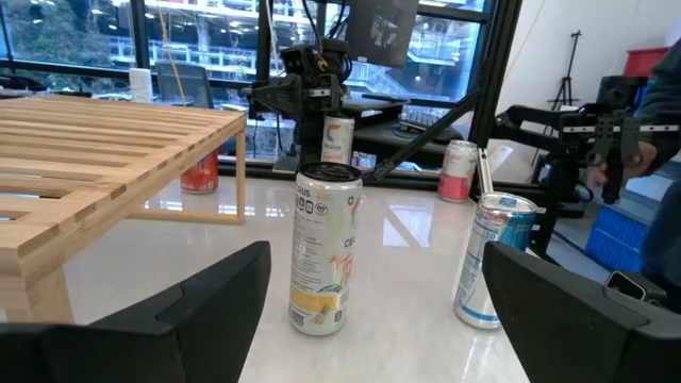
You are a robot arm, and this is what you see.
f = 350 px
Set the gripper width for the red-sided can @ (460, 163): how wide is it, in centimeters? 6.4
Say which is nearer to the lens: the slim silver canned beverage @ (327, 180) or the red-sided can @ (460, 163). slim silver canned beverage
